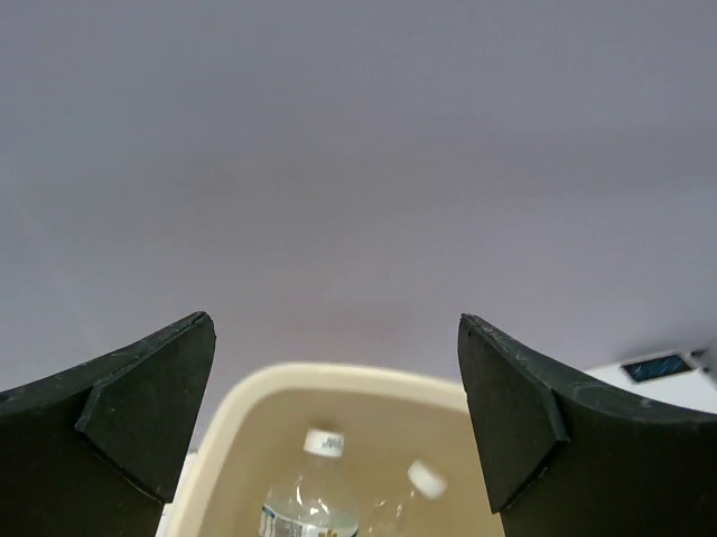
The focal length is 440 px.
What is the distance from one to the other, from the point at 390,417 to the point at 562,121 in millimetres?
265

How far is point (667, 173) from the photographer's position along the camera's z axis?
413 mm

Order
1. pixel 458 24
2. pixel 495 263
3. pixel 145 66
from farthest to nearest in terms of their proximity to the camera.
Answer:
pixel 495 263
pixel 458 24
pixel 145 66

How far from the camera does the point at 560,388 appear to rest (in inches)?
3.24

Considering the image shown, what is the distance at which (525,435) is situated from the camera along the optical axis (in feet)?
0.30

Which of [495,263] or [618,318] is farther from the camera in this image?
[618,318]

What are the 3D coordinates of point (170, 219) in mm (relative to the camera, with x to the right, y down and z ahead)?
(-130, -39, 319)

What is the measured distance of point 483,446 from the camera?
120mm

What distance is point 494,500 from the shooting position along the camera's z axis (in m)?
0.11

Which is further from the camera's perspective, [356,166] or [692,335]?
[692,335]

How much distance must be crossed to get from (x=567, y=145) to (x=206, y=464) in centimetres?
36.0

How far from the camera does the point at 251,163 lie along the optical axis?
307 mm

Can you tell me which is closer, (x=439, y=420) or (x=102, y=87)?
(x=102, y=87)

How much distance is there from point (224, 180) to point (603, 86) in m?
0.29

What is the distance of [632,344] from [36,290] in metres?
0.71

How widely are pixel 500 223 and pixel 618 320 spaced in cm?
29.1

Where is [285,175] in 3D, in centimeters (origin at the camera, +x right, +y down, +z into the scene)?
(-4.7, -7.1, 31.9)

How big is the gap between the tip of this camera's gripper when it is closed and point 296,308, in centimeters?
26.4

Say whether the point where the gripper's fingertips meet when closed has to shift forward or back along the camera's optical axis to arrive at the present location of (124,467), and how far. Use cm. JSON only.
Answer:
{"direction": "back", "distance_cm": 5.8}

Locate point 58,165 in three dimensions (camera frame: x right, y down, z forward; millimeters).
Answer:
(-184, -68, 275)

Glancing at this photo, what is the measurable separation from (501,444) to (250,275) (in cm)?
29.4

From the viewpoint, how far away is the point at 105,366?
0.310 ft

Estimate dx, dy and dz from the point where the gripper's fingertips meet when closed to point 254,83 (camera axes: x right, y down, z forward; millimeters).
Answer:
(-54, -135, 124)

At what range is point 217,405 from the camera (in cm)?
47.3

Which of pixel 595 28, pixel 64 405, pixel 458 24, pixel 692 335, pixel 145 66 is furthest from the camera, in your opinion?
pixel 692 335

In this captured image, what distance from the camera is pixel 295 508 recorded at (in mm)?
309

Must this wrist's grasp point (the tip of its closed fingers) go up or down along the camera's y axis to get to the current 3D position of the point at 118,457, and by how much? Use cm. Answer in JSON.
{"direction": "down", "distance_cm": 2.1}
